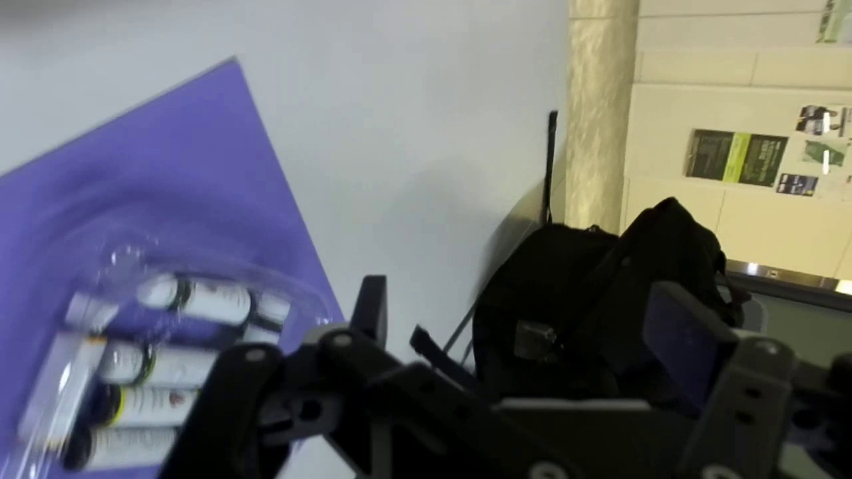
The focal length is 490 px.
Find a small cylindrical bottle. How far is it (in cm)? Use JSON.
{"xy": [128, 406], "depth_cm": 29.0}
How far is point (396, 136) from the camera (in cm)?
50.3
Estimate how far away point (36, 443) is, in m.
0.271
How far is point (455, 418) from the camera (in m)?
0.084
